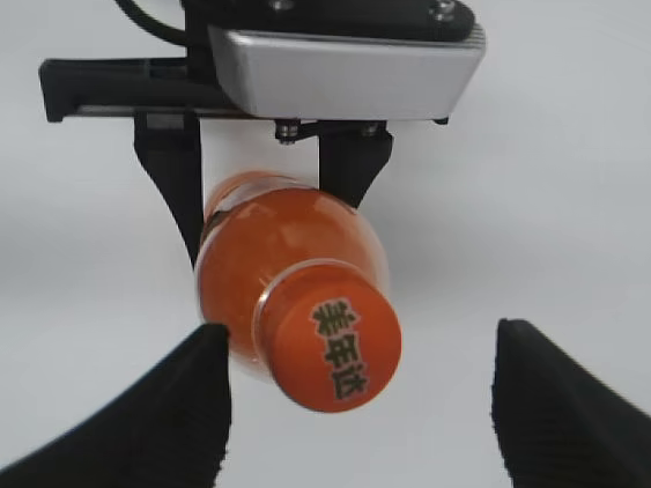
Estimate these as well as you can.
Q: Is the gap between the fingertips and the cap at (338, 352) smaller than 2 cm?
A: Yes.
